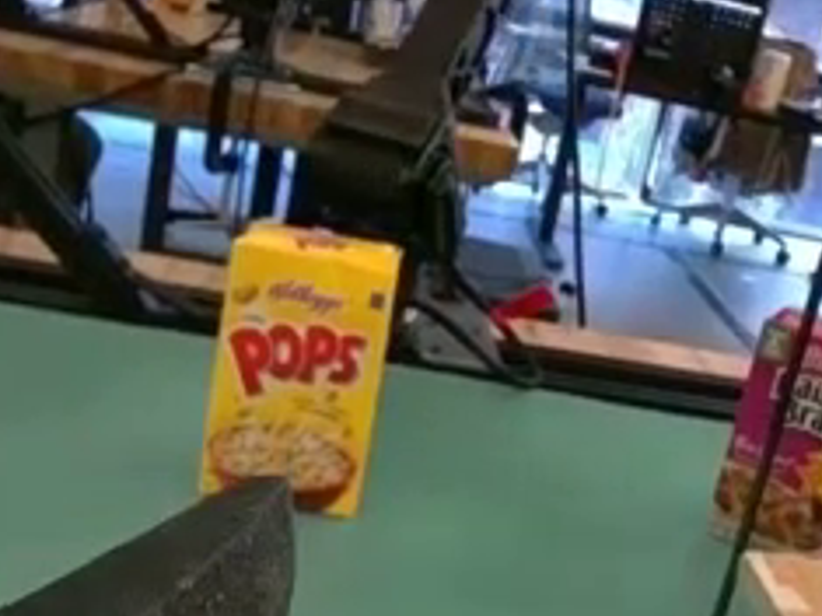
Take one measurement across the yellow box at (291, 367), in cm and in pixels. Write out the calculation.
Real size ≈ 7.9 cm
Opposite edges: (217, 355), (379, 382)
Size in the image = √((379 − 217)² + (382 − 355)²) = 164 px
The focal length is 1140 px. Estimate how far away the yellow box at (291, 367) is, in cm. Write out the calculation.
Depth = focal length × real size ÷ size in the image = 1140 × 7.9 ÷ 164 = 54.9 cm
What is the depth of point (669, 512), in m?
0.67
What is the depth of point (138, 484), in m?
0.56
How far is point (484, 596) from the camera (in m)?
0.54
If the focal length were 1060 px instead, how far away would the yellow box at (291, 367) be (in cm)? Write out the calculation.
Depth = focal length × real size ÷ size in the image = 1060 × 7.9 ÷ 164 = 51.1 cm
